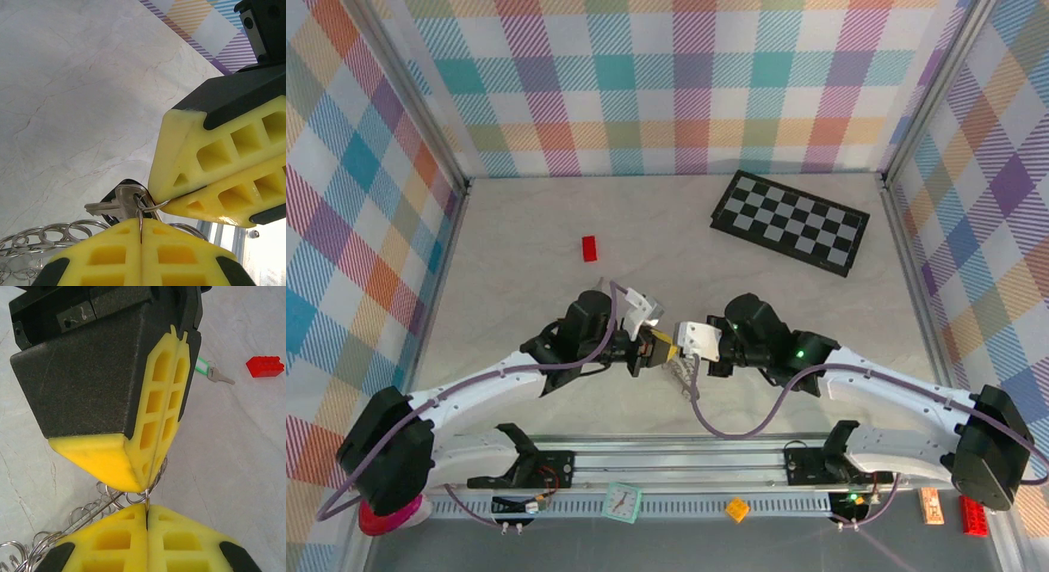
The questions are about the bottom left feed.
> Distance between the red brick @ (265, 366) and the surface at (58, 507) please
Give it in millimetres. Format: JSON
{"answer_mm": 388}
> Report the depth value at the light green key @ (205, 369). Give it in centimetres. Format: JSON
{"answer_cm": 36.9}
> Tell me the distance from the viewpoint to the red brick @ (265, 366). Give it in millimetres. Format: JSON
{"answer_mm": 401}
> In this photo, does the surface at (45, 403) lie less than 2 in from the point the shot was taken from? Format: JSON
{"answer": false}
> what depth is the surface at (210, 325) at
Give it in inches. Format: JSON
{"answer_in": 16.8}
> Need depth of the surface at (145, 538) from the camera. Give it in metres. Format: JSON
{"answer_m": 0.066}
